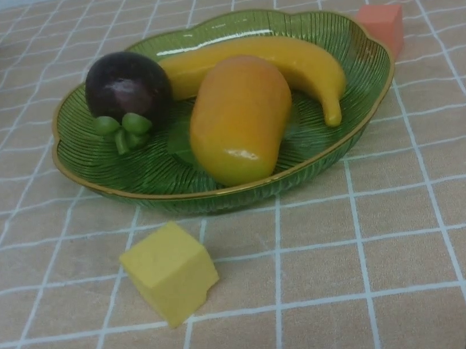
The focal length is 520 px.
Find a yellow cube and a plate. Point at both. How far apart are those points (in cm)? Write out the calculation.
Yellow cube: at (167, 263), depth ≈ 26.3 cm
Plate: at (152, 177), depth ≈ 37.6 cm
Gap across the image ≈ 6.4 cm
Depth gap = 37.6 - 26.3 = 11.3 cm
Total distance = sqrt(gap across the image^2 + depth gap^2) = sqrt(6.4^2 + 11.3^2) = 13.0 cm
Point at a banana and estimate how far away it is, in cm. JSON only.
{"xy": [309, 68], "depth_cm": 38.5}
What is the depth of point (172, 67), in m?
0.428
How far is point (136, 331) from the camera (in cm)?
28.0
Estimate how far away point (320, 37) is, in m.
0.436
